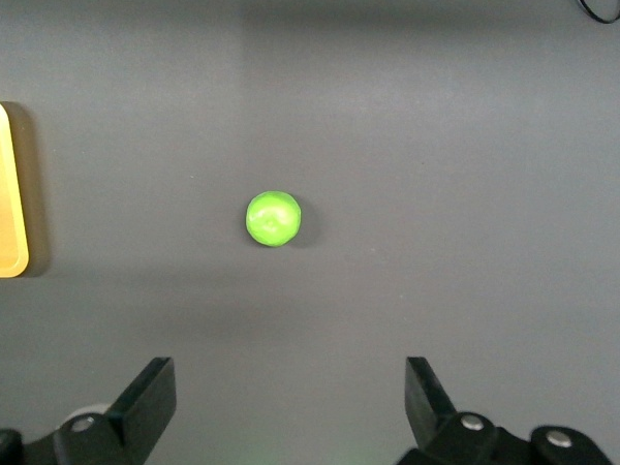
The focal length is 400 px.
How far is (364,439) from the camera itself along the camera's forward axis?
683 millimetres

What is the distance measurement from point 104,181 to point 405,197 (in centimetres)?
45.2

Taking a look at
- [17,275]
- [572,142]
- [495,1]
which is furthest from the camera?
[17,275]

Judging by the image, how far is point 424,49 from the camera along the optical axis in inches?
21.82

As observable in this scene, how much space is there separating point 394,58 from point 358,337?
1.390 feet

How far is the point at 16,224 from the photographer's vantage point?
58.2 centimetres

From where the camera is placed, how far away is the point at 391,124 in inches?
22.67

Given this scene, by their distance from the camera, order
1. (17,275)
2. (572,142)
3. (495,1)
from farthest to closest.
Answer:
(17,275)
(572,142)
(495,1)

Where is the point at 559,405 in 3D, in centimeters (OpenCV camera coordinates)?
(41.7, 29.0, 66.5)

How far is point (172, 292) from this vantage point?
2.074 feet

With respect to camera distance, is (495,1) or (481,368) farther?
(481,368)

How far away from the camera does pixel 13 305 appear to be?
640 millimetres

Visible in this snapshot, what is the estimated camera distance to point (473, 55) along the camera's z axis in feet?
1.821

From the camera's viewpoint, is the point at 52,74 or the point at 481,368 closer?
the point at 52,74

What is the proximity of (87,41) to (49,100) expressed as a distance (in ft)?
0.337

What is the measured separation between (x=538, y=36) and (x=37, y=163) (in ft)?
2.451

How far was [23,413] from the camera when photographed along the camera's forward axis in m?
0.680

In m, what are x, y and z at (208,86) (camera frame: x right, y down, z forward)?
(-0.145, -0.209, 0.567)

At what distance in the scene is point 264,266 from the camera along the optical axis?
2.040ft

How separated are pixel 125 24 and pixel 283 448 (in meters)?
0.712

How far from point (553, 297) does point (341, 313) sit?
0.334 meters

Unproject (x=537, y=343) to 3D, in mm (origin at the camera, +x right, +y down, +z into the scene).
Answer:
(368, 180, 642)
